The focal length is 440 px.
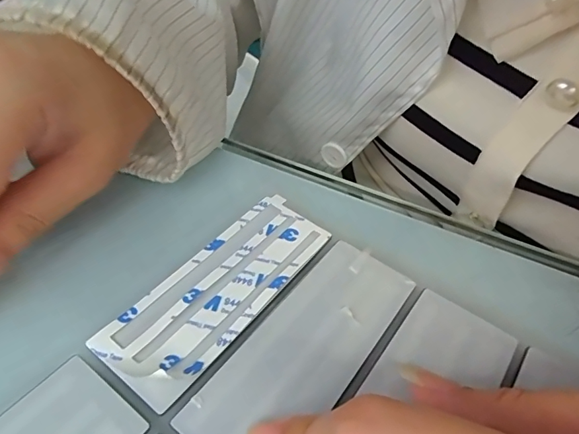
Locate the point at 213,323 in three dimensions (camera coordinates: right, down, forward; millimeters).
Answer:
(-26, 37, 151)

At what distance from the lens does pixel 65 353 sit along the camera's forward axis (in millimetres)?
155

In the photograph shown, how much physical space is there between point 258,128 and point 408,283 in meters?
0.194

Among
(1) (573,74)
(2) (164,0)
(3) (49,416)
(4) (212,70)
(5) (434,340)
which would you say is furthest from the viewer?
(4) (212,70)

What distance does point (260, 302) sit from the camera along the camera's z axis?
0.157m

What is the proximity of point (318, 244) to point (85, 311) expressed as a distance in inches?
3.66

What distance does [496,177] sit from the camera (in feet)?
0.671

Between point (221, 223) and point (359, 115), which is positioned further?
point (359, 115)

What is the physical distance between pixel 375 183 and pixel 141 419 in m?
0.235

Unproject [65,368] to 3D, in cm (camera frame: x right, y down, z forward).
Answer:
(-7.0, 4.8, 13.7)

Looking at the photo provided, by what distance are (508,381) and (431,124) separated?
0.128 meters

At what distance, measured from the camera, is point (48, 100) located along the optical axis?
146mm

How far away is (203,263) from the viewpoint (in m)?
0.169

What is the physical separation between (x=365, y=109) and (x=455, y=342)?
13.2 centimetres

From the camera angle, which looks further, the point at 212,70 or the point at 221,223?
the point at 212,70

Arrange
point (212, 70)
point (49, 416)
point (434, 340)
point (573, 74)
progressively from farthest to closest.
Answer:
point (212, 70) > point (573, 74) > point (434, 340) > point (49, 416)

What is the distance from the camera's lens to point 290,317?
15.5cm

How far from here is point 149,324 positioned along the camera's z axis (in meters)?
0.149

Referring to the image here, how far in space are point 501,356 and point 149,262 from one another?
0.447 ft

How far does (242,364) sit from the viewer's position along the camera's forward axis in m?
0.142

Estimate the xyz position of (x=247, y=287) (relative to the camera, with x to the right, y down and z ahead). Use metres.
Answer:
(-0.016, 0.026, 0.163)

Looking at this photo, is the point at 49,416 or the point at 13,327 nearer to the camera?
the point at 49,416

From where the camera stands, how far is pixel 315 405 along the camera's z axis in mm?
134
